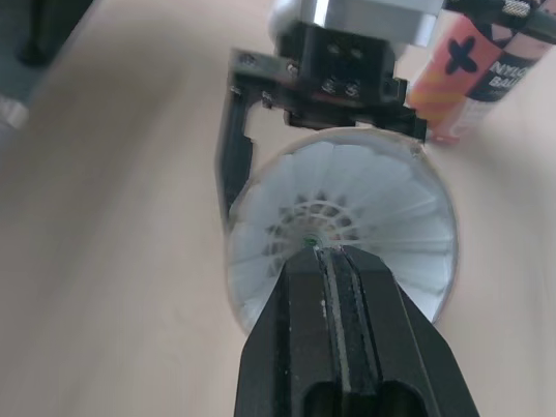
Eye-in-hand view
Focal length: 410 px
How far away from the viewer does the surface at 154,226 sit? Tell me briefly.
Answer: About 0.238 m from the camera.
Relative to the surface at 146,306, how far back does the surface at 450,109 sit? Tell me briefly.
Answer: It's 0.099 m farther away.
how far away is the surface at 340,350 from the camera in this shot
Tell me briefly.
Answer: 0.060 m.
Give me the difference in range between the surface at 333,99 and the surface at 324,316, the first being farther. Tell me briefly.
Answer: It's 0.105 m deeper.
